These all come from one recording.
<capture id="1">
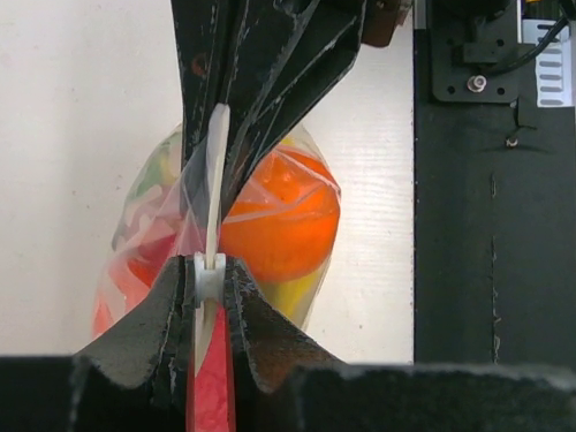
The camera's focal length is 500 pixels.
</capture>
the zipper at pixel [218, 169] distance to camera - 13.9 centimetres
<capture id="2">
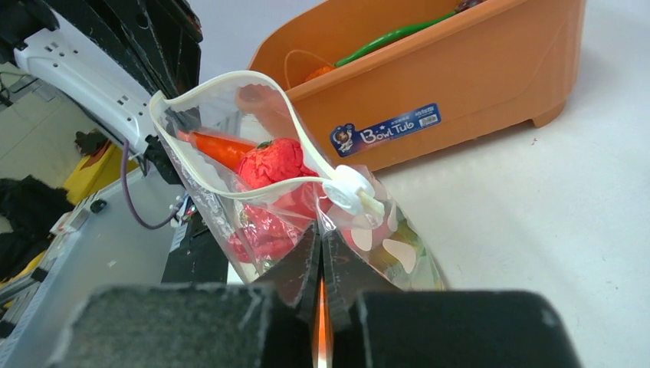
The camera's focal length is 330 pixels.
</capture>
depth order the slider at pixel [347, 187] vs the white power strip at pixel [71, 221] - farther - the white power strip
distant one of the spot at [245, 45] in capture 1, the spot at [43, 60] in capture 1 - the spot at [43, 60] in capture 1
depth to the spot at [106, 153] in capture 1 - 38.7 centimetres
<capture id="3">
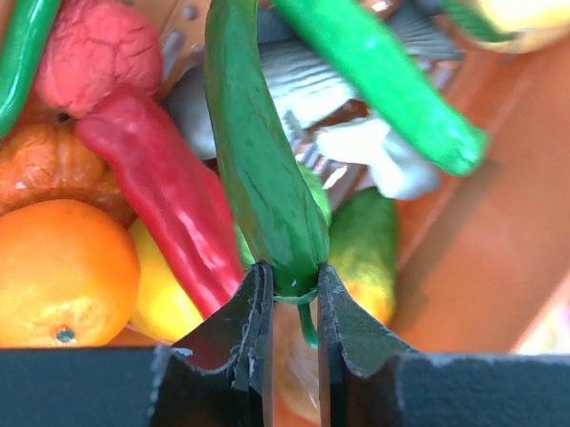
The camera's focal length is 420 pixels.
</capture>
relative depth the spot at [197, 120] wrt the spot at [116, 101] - 4.3 centimetres
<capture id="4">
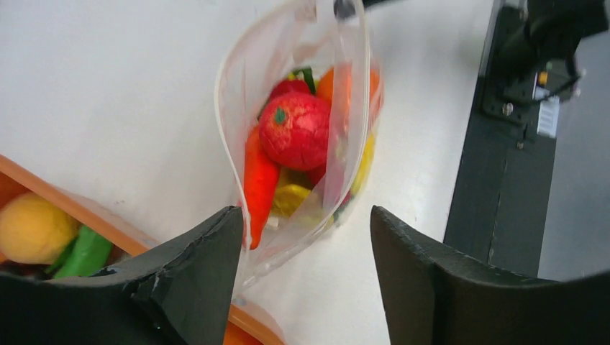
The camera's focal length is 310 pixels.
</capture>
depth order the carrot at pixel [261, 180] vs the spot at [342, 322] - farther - the spot at [342, 322]
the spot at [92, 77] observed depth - 42.3 centimetres
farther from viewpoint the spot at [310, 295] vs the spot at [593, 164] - the spot at [593, 164]
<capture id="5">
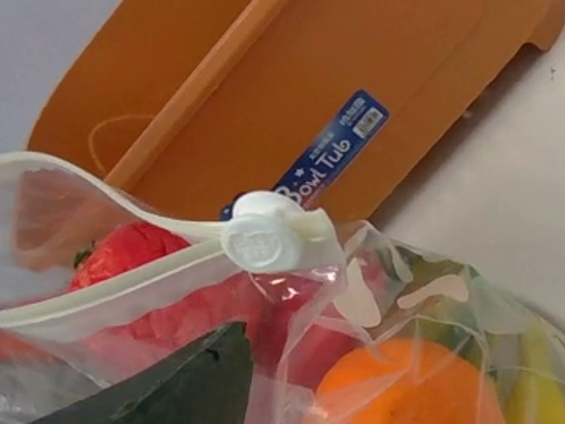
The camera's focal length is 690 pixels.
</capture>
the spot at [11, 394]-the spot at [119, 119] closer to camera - the spot at [11, 394]
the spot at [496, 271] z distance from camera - 36.5 centimetres
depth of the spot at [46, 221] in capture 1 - 37.8 centimetres
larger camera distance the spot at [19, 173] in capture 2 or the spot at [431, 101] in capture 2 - the spot at [19, 173] in capture 2
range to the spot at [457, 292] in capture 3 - 22.0 centimetres
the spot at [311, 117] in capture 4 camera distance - 25.4 centimetres
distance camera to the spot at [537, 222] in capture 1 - 42.6 centimetres
